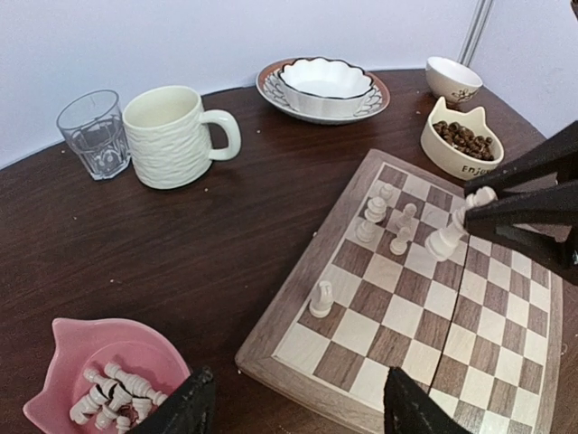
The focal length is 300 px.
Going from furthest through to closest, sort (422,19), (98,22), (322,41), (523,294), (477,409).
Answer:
1. (422,19)
2. (322,41)
3. (98,22)
4. (523,294)
5. (477,409)

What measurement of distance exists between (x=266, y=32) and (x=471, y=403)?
1.860 feet

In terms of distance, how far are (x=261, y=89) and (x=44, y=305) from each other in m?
0.392

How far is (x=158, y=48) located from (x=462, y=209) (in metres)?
0.465

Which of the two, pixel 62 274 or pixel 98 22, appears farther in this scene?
pixel 98 22

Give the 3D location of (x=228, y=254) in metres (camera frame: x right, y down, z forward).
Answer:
(-0.067, 0.027, 0.286)

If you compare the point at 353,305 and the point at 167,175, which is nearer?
the point at 353,305

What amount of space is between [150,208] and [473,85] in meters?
0.558

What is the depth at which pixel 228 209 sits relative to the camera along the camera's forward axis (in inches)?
12.58

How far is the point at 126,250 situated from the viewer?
0.916 ft

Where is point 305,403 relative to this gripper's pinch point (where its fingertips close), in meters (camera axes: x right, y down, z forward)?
(0.005, 0.072, 0.097)

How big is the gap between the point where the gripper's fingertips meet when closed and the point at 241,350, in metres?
0.131

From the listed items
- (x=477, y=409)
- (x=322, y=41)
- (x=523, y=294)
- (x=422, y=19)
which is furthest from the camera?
(x=422, y=19)

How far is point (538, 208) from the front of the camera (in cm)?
10.3

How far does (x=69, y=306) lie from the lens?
234mm

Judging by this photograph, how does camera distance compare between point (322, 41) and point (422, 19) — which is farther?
point (422, 19)

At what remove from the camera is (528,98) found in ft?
1.822

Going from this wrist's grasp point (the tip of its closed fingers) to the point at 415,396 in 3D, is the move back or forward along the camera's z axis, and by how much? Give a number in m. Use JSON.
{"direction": "back", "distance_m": 0.023}

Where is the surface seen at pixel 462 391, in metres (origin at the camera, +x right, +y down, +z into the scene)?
(0.133, 0.132, 0.195)

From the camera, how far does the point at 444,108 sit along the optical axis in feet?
1.356

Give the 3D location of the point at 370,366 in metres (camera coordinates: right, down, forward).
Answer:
(0.055, 0.105, 0.208)

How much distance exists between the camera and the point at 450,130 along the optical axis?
40.8cm

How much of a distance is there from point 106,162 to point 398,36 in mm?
613

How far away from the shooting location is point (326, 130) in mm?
416

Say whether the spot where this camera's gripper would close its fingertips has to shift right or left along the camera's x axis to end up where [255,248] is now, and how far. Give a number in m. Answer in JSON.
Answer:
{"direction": "left", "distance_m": 0.042}

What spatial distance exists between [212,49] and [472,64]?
700 mm

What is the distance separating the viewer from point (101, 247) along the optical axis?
277mm
